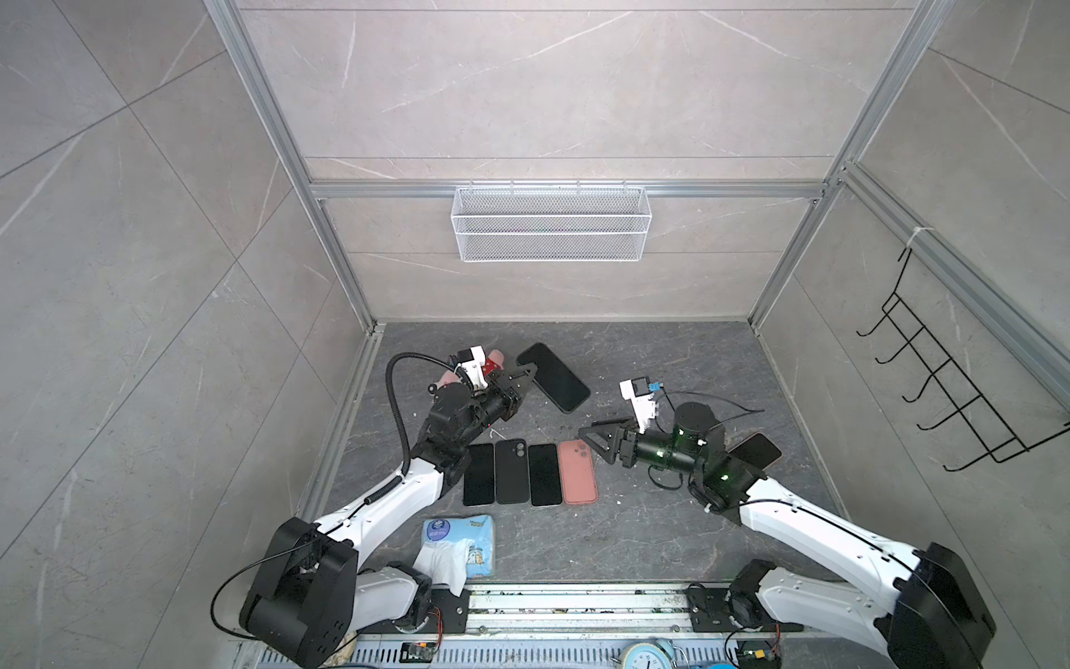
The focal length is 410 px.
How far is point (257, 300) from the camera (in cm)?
79.1
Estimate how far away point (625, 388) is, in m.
0.686
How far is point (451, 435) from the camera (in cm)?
61.6
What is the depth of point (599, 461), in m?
0.943
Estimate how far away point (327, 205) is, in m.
0.982
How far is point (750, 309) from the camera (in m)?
1.255
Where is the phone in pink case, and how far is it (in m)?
(545, 483), 0.906 m
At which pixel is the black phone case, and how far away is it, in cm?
(512, 464), 92.7 cm
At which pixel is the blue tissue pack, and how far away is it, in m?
(479, 529), 0.795 m
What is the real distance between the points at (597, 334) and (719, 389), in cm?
36.9
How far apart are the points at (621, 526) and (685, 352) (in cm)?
54.0
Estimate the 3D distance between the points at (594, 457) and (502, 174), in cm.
68.6
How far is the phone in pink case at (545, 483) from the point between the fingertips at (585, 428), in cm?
24.1
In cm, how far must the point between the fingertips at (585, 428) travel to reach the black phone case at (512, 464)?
27.0
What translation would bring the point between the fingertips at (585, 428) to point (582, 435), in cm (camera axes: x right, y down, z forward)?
-0.9, 0.5, -3.4
